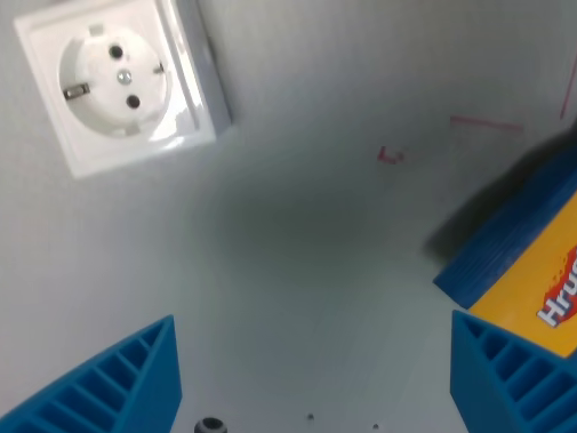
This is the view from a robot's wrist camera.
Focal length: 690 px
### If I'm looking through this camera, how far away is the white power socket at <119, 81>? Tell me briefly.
27.7 cm or so.

